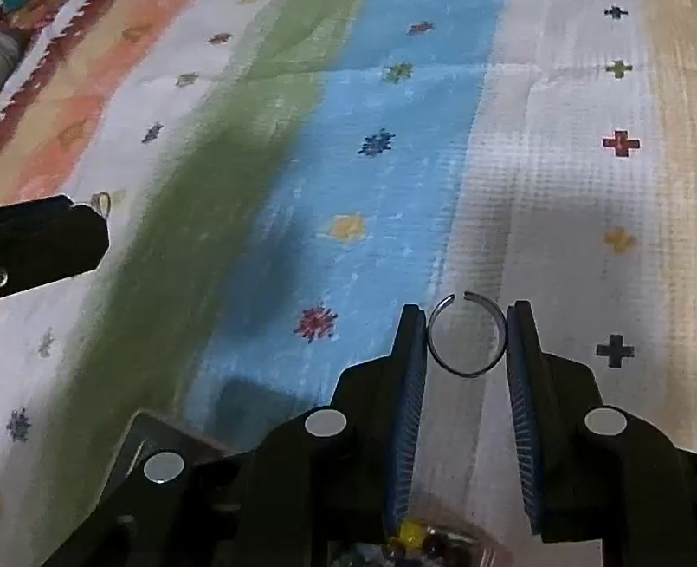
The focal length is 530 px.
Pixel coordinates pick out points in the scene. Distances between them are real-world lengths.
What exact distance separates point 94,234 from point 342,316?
0.144 m

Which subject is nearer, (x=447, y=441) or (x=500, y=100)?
(x=447, y=441)

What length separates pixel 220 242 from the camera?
0.312 metres

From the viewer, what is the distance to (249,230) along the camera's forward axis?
310 millimetres

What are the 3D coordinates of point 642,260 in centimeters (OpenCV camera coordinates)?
(13.5, -0.8, 22.0)

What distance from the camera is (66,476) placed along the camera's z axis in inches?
10.44

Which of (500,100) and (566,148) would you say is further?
(500,100)

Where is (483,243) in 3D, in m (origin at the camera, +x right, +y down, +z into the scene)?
(0.066, -0.020, 0.256)

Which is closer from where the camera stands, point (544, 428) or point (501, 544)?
point (544, 428)

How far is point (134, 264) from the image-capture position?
323 millimetres

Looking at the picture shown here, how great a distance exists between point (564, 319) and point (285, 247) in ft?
0.503

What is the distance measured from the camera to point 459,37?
335 mm

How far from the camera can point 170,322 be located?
29.2 cm

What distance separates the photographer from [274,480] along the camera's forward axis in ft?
0.246

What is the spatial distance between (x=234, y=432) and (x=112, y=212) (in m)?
0.193

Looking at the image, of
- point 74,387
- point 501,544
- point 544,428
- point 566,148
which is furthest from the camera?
point 74,387

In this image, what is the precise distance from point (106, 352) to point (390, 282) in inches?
6.93

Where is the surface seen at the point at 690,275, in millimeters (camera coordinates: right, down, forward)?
(155, 1, 208)

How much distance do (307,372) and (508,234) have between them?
0.392 ft

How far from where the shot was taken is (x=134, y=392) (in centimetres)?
27.7

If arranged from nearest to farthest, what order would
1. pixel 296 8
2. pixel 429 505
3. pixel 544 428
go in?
pixel 544 428, pixel 429 505, pixel 296 8

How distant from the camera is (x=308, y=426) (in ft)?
0.282

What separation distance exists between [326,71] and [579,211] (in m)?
0.212
